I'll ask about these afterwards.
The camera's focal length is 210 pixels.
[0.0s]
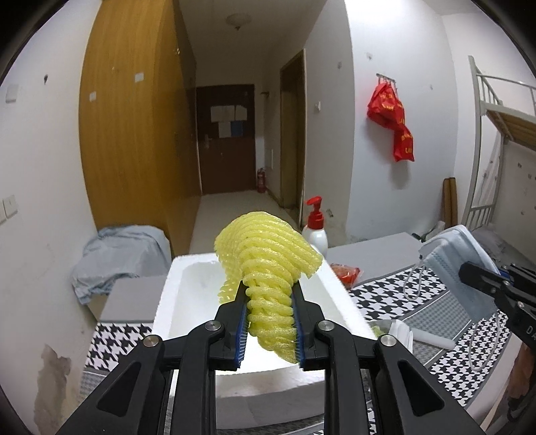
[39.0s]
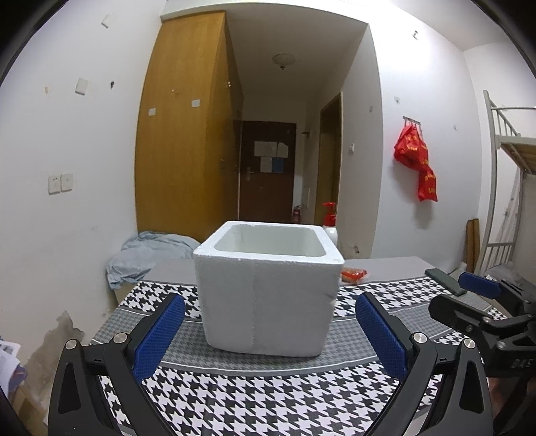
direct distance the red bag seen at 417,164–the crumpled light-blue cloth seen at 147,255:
199.6 cm
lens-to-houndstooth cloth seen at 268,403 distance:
18.9 cm
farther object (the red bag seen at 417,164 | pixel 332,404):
the red bag seen at 417,164
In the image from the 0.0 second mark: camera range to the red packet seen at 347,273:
42.0 cm
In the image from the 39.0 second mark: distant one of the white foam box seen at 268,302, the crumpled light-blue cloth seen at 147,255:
the crumpled light-blue cloth
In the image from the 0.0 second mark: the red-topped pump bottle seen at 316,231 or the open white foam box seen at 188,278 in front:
the open white foam box
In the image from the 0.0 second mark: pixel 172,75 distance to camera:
122.5 cm
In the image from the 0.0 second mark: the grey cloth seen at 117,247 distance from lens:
99.3 cm
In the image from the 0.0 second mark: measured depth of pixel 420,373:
4.3 cm
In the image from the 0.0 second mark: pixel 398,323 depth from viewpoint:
25.3 cm
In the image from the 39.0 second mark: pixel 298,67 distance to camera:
214.6 cm
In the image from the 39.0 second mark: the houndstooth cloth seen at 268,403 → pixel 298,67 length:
318.7 cm
